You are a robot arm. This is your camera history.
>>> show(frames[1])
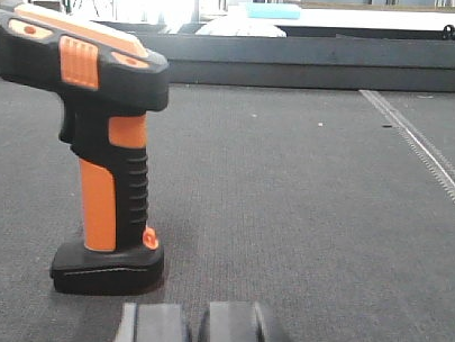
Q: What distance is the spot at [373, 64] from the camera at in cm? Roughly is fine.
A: 96
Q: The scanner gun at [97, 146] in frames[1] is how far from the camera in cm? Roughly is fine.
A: 34
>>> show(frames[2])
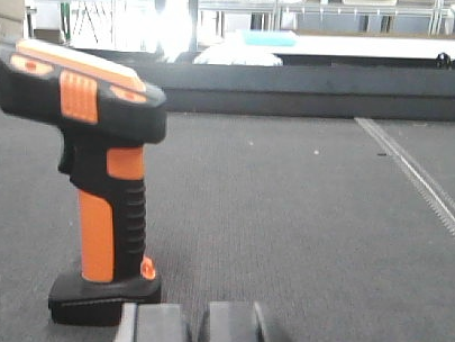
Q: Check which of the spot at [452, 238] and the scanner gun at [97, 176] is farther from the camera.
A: spot at [452, 238]
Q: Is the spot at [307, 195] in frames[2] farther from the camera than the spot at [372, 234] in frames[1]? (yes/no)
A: Yes.
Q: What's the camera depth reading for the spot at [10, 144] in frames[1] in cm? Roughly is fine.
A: 66
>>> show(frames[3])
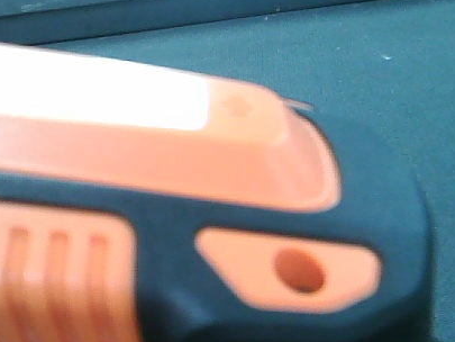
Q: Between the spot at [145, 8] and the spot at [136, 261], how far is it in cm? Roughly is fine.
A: 70
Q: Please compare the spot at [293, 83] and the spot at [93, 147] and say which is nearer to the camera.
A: spot at [93, 147]
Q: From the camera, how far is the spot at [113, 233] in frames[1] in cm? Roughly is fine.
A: 37
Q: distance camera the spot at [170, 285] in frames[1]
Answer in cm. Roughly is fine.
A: 39
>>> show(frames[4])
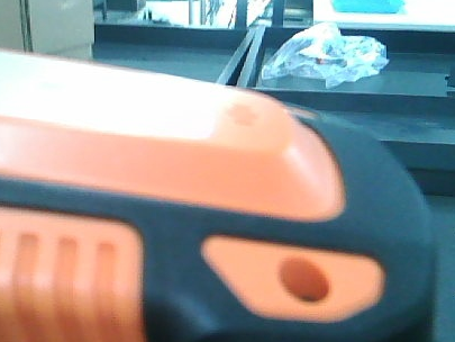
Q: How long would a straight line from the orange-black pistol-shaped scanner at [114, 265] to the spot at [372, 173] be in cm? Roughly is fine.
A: 4
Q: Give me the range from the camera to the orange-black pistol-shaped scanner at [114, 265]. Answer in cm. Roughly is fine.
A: 6
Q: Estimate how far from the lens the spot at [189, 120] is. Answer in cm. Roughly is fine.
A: 8
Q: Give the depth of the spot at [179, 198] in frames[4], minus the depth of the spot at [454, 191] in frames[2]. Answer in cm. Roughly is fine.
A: -60
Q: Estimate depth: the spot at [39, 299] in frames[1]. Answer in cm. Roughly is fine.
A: 37
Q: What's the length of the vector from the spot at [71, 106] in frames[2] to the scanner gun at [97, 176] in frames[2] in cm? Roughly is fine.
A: 5
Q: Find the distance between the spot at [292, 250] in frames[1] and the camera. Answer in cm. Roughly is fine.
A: 45
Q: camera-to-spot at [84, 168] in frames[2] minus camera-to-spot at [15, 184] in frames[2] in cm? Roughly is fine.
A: -28
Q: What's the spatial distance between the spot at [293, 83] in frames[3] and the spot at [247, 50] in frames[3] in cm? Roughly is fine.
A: 11
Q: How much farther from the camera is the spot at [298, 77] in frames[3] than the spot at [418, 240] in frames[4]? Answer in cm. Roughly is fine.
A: 47
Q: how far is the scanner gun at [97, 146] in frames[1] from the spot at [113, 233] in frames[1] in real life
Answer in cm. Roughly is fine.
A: 6
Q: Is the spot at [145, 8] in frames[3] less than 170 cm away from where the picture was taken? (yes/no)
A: Yes.
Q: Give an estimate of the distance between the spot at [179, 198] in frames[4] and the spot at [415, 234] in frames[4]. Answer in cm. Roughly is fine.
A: 3
